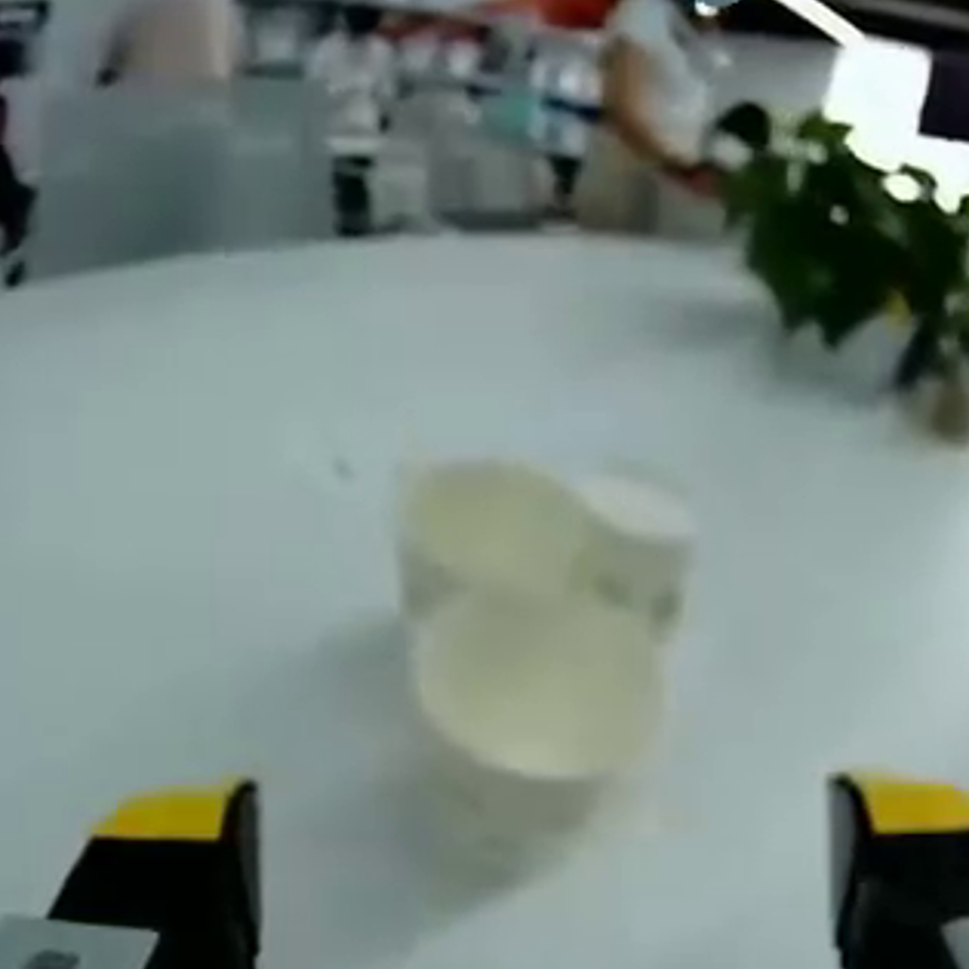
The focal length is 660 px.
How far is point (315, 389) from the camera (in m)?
0.484
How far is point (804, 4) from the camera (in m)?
3.839
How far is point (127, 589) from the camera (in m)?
0.282
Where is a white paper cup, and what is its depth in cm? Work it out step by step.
Pixel: (484, 527)
Endpoints: (399, 547), (585, 517)
Apparent size = √((585 - 399)² + (547 - 517)²) = 188 px
Actual size ≈ 7.0 cm
Depth = focal length · actual size / apparent size = 660 · 7.0 / 188 = 24.6 cm
